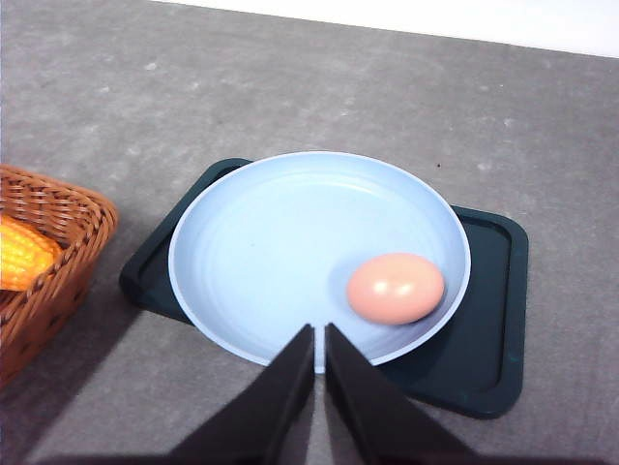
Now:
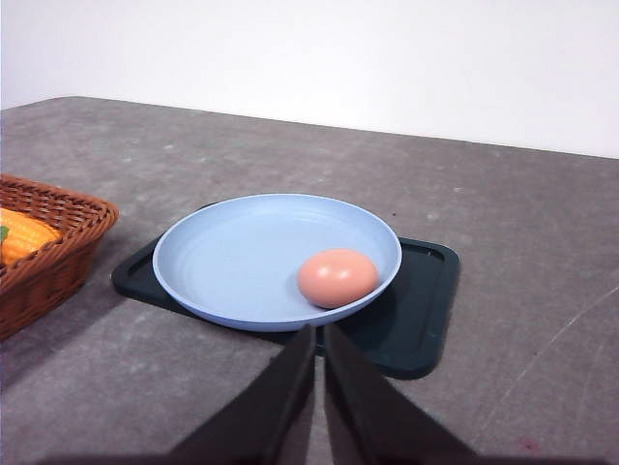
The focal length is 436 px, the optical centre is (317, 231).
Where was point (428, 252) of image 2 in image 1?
[491, 227]
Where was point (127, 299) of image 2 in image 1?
[143, 313]
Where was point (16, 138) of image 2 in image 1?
out of view
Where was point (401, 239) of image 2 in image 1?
[457, 210]
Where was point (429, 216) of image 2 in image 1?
[481, 166]
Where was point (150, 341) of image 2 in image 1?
[182, 376]
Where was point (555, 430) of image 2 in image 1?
out of view
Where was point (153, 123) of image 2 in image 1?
[125, 27]
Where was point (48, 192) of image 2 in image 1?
[21, 181]
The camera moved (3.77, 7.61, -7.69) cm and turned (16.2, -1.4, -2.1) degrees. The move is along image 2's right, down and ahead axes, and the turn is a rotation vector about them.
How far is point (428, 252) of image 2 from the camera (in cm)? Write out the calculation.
Match in image 1: (491, 227)
Lens distortion: small
With the camera's turn undone = (491, 227) rotated by (-16.2, 1.4, 2.1) degrees = (509, 361)
Parallax in y = 361 − 252 = 109 px
Pixels from centre = 361 − 231 = 130 px
Depth = (focal length × move down − pixels from centre × move ahead) ÷ parallax = (436 × 7.61 − 130 × (-7.69)) ÷ 109 = (3317.96 − (-999.7)) ÷ 109 = 4317.66 ÷ 109 = 39.6 cm
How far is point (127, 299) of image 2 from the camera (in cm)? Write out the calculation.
Match in image 1: (143, 313)
Lens distortion: small
With the camera's turn undone = (143, 313) rotated by (-16.2, 1.4, 2.1) degrees = (133, 443)
Parallax in y = 443 − 299 = 144 px
Pixels from centre = 443 − 231 = 212 px
Depth = (focal length × move down − pixels from centre × move ahead) ÷ parallax = (436 × 7.61 − 212 × (-7.69)) ÷ 144 = (3317.96 − (-1630.28)) ÷ 144 = 4948.24 ÷ 144 = 34.4 cm
